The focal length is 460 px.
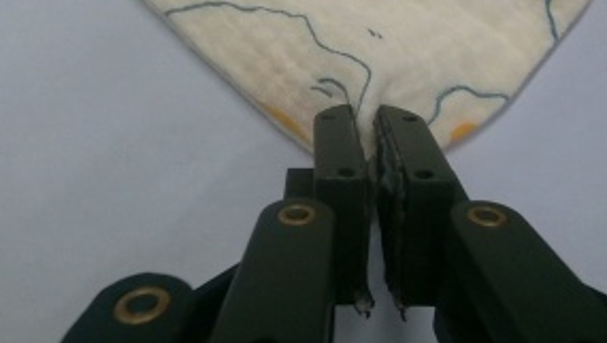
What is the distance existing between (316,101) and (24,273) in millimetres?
75

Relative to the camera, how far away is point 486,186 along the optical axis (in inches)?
4.50

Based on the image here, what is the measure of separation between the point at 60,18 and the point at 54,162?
0.139ft

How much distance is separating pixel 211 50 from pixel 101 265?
5.6 cm

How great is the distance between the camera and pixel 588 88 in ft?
0.401

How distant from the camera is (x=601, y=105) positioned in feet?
0.395

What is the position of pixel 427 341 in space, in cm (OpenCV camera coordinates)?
(2.8, 3.8, 10.2)

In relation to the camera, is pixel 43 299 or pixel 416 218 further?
pixel 43 299

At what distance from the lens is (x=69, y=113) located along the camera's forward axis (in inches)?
4.69

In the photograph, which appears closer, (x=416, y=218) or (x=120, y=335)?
(x=120, y=335)

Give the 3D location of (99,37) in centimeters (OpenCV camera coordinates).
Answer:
(-5.5, -3.6, 12.7)

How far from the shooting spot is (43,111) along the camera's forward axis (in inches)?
4.69

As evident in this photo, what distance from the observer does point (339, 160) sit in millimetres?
87

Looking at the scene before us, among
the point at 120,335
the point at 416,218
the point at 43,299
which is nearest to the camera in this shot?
the point at 120,335

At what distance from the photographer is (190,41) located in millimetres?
114

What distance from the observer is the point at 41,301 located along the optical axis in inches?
4.10

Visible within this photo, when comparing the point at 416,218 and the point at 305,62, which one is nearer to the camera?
the point at 416,218

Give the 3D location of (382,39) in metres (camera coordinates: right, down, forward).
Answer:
(0.021, -0.035, 0.121)

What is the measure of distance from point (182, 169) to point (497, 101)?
0.080 meters

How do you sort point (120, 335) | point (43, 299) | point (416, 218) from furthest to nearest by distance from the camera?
1. point (43, 299)
2. point (416, 218)
3. point (120, 335)

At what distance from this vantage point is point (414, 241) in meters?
0.082

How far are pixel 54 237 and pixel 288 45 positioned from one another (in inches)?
2.79

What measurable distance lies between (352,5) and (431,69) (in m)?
0.029
